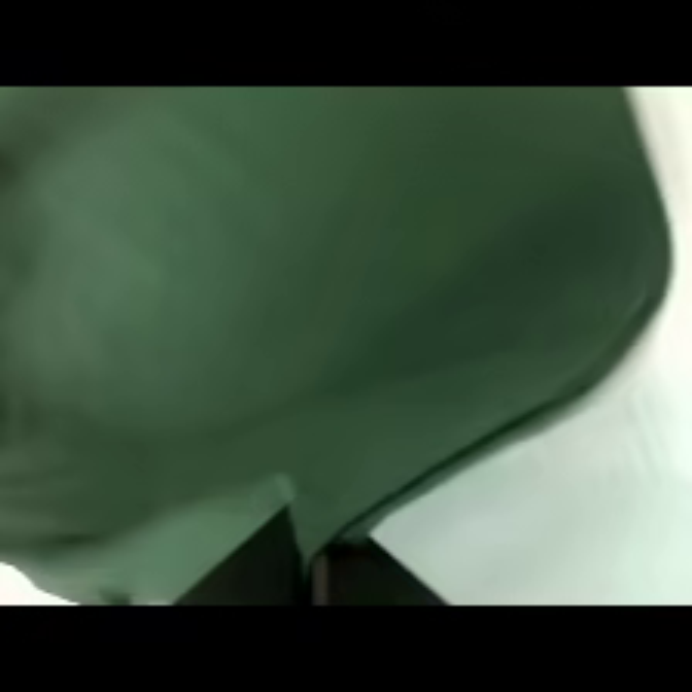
(1) Which of pixel (671, 523) and pixel (409, 560) is at the front, depth-wise? Format: JSON
Solution: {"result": "pixel (671, 523)"}
(2) Which of pixel (498, 480) and pixel (650, 384) is at the front, depth-wise? Format: JSON
Solution: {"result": "pixel (650, 384)"}
(3) What's the straight distance from pixel (625, 409) over to pixel (409, 560), in millimeters? No need to be exact. Format: JSON
Solution: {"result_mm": 140}
(4) Report the depth value at pixel (625, 409). Use millimeters. No need to be exact. Format: JSON
Solution: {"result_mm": 268}
(5) Work out how far pixel (619, 569) is from the camera's viewpoint. Use millimeters. No need to be exact. Format: JSON
Solution: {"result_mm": 285}
(6) Under 400 millimetres from the camera, pixel (631, 551)? Format: JSON
Solution: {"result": true}
(7) How distant is pixel (498, 480) from pixel (671, 523), in millimeters? No need to be exact. Format: JSON
Solution: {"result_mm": 70}
